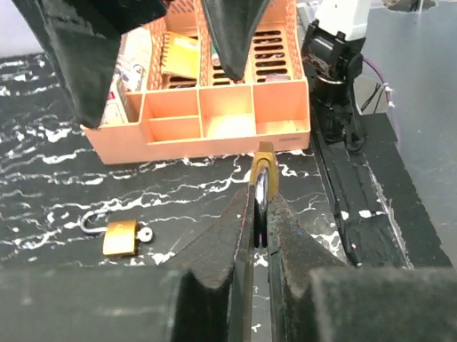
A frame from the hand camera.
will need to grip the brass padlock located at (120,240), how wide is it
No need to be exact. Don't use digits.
Forty-three millimetres.

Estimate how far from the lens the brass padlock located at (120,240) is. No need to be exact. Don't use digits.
Five hundred eight millimetres.

